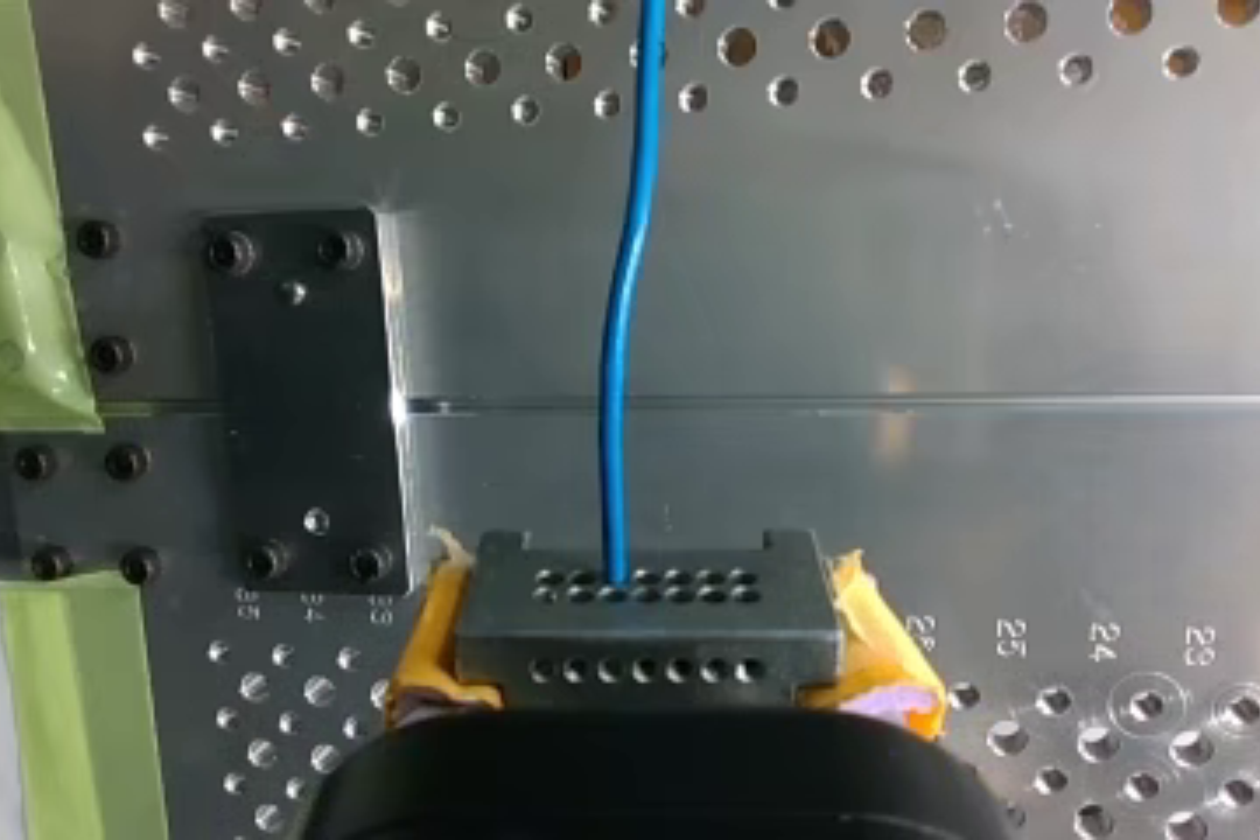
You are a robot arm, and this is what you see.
From one end to the other, the black plate is roughly 3.9 inches.
Of the black plate and the perforated metal desk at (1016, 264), nearest the camera position is the perforated metal desk.
Measured in 3D, the distance from the perforated metal desk to the black plate at (302, 404) is 6.9 inches.
